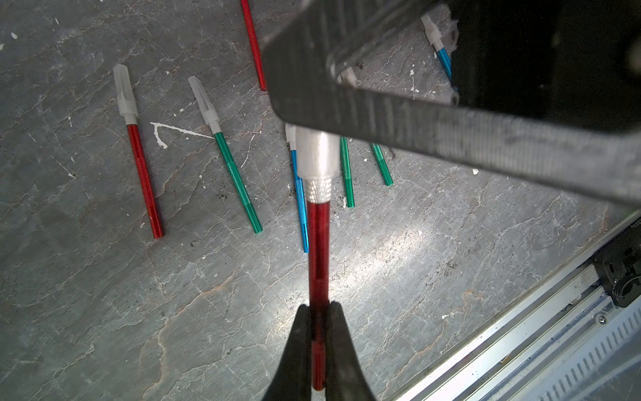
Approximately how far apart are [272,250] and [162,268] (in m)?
0.097

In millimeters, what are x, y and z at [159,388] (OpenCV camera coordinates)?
(-140, 161, 196)

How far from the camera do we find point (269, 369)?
0.701 ft

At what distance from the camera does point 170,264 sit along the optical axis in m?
0.201

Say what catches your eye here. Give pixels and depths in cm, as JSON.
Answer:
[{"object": "table", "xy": [416, 278], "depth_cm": 24.5}]

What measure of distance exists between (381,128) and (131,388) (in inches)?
11.16

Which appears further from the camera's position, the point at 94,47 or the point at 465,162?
the point at 94,47

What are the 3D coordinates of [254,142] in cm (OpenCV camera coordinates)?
(-6.4, -4.5, 21.9)

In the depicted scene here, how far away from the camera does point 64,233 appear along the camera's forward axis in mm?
188

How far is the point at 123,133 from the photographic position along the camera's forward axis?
7.81 inches

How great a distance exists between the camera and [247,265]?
213 millimetres

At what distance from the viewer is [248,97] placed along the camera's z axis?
21.9 cm

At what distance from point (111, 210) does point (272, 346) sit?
184 millimetres

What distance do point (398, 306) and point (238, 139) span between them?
0.230 meters

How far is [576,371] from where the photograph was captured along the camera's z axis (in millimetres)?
276

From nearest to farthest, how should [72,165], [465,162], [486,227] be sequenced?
[465,162]
[72,165]
[486,227]

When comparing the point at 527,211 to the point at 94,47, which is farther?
the point at 527,211

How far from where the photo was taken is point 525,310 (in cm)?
27.0
